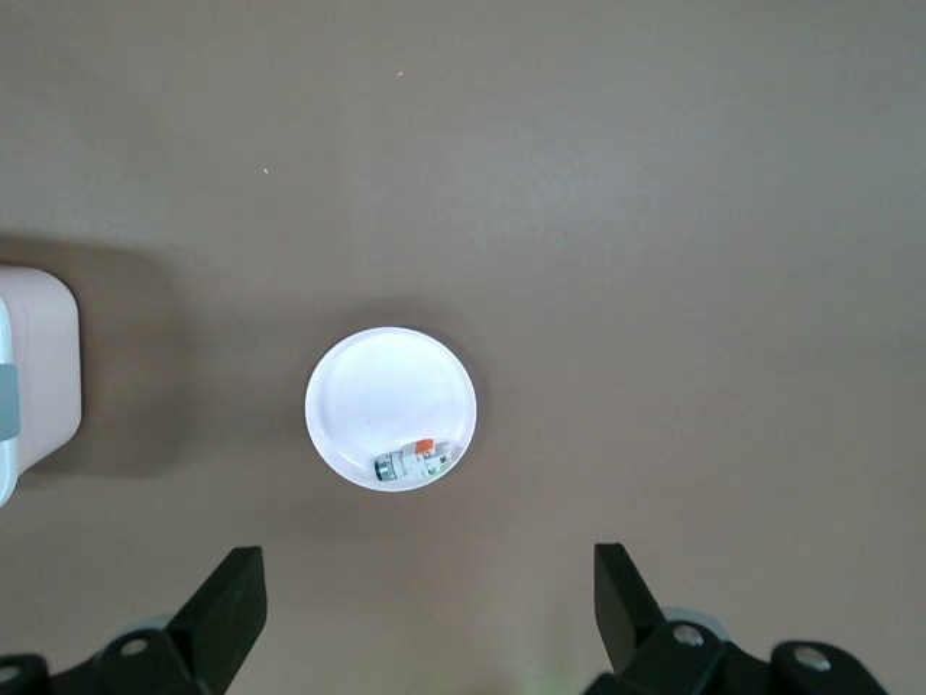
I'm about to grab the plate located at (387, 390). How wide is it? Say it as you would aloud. Eighteen centimetres.
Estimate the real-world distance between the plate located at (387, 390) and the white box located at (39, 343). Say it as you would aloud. Thirty-three centimetres.
